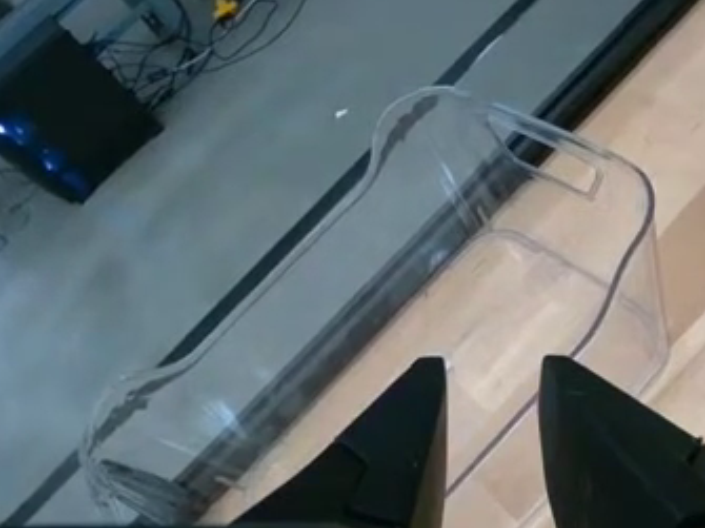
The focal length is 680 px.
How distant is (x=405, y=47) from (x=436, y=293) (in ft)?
6.354

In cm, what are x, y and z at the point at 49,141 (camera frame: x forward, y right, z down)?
(262.0, -109.4, -44.3)

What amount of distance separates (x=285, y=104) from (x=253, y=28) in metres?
0.678

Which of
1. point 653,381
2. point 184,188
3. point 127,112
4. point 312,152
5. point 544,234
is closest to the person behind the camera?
point 653,381

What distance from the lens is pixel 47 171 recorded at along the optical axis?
2.646 metres

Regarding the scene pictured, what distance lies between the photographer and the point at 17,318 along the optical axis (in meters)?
2.472

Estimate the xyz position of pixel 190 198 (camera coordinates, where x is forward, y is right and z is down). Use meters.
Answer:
(2.348, -0.531, -0.216)

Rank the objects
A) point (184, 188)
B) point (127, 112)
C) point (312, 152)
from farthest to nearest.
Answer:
point (127, 112)
point (184, 188)
point (312, 152)

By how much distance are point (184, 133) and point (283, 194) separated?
2.508 feet

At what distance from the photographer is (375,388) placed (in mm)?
398

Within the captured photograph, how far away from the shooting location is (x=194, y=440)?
0.421 metres

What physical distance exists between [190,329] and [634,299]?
1.704 metres

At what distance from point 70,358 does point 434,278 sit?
1.973 m

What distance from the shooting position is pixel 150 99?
2908mm

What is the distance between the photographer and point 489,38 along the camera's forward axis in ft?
6.563

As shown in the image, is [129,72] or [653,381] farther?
[129,72]

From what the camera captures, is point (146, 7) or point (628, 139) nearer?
point (628, 139)

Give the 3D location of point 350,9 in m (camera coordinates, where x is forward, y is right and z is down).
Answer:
(2.545, -0.001, -0.937)

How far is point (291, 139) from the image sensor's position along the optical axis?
2.242 m

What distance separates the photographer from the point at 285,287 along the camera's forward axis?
1.355ft

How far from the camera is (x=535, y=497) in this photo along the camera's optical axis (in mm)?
311

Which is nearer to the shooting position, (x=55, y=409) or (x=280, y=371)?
(x=280, y=371)

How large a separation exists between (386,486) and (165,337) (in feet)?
6.529
